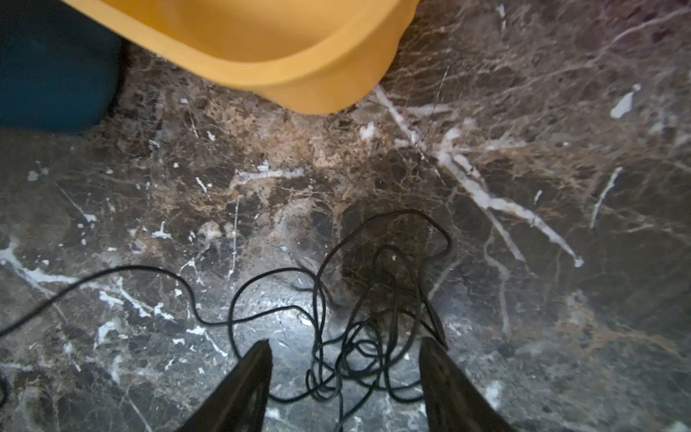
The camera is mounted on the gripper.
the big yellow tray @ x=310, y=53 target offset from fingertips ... Left: 0.008 m, up: 0.094 m and forward: 0.013 m
